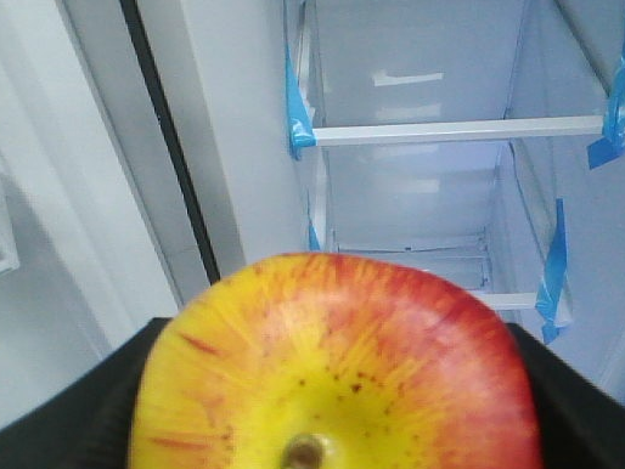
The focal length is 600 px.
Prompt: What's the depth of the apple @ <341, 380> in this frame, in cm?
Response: 8.4 cm

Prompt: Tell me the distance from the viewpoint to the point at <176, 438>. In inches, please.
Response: 3.2 in

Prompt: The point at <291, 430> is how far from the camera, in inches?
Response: 3.1 in

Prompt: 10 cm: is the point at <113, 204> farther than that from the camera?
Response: Yep

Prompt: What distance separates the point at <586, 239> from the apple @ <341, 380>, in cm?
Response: 54.3 cm

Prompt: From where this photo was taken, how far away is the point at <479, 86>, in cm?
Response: 82.1 cm

